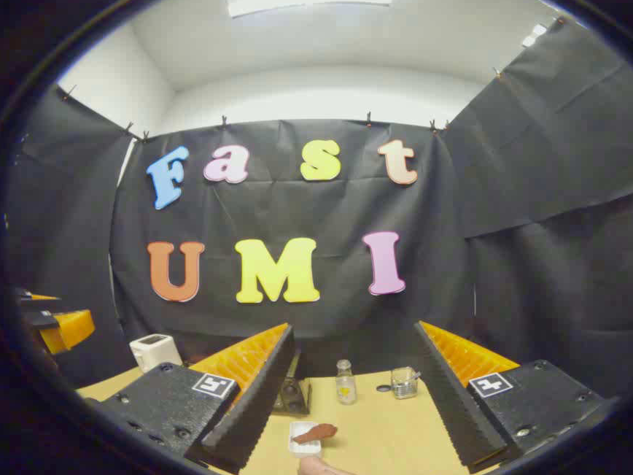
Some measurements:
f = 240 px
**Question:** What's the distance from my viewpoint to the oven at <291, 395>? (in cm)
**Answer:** Roughly 47.9cm

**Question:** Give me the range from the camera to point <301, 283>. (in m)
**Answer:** Roughly 0.923m

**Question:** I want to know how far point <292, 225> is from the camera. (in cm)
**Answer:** Roughly 97.7cm

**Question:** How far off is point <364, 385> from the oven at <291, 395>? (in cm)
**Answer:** Roughly 33.6cm

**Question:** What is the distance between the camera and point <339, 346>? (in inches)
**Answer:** Roughly 34.0in

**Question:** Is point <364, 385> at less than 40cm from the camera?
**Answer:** No

